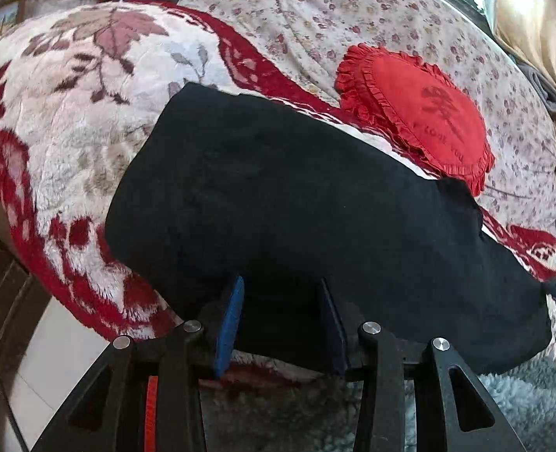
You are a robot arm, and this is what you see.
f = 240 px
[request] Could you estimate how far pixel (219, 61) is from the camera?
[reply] roughly 28.5 centimetres
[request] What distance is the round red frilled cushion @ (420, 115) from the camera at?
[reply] roughly 34.9 centimetres
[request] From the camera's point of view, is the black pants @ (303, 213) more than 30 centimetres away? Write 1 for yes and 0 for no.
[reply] 0
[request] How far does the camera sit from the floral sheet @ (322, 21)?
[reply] roughly 45.9 centimetres
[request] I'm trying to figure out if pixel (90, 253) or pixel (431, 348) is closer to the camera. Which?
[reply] pixel (431, 348)
